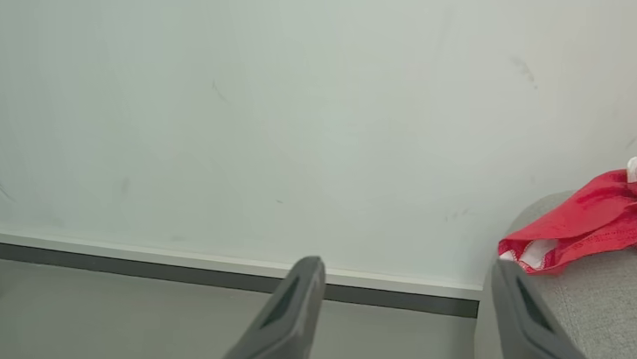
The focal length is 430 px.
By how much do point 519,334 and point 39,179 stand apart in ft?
3.12

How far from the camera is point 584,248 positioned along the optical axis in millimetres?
287

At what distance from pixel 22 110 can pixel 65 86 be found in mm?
107

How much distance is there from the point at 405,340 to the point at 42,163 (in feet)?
2.29

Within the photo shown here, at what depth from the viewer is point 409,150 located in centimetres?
62.3

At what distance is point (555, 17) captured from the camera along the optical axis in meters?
0.49

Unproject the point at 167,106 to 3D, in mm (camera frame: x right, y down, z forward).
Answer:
(-223, -105, 717)

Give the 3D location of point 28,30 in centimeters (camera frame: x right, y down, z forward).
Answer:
(-41.7, -21.3, 73.4)

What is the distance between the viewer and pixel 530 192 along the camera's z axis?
587 mm

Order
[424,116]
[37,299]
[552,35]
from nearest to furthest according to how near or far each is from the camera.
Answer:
[552,35], [424,116], [37,299]

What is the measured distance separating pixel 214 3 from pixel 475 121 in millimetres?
377

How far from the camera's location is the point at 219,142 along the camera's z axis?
71.6 centimetres

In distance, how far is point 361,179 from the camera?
2.193 feet

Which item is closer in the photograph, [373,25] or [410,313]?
[373,25]

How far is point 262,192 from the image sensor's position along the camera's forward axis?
73.2 centimetres

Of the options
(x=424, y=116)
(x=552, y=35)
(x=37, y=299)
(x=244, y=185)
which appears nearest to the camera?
(x=552, y=35)

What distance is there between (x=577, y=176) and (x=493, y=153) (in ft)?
0.42

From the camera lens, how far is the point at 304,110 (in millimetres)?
650

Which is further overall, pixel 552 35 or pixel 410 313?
pixel 410 313

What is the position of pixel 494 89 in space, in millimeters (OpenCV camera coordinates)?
(229, -122, 551)

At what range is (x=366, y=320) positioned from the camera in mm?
730

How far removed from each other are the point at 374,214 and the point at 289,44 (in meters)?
0.27

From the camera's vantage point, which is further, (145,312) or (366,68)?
(145,312)
